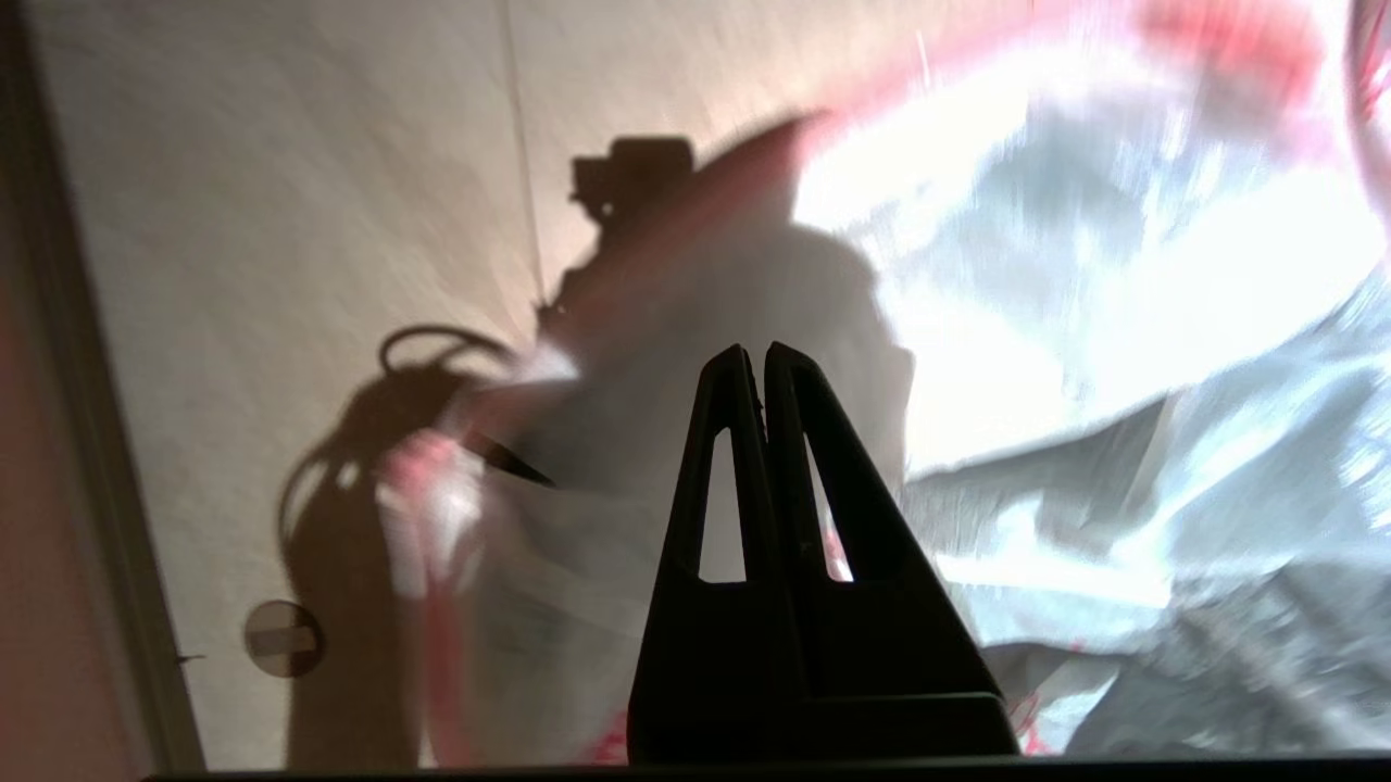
Query: From the camera, how far is the round floor drain (inches)?
Result: 19.7 inches
Query: Is the round floor drain more than 1.8 inches in width? True or false?
Result: true
